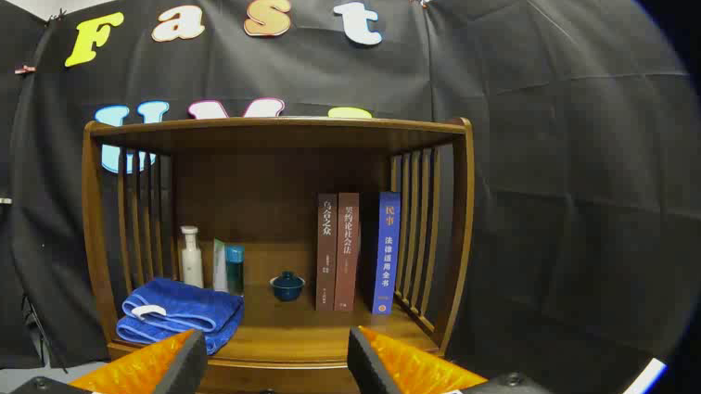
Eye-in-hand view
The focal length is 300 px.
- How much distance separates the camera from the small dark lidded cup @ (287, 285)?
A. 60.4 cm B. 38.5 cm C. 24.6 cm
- A
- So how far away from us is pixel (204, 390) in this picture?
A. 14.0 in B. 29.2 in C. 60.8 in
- A
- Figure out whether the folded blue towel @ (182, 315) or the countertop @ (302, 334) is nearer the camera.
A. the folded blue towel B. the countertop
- A
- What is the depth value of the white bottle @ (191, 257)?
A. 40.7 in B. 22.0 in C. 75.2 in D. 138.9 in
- B
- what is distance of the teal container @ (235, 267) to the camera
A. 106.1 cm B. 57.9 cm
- B
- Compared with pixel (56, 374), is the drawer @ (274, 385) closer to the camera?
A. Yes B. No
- A
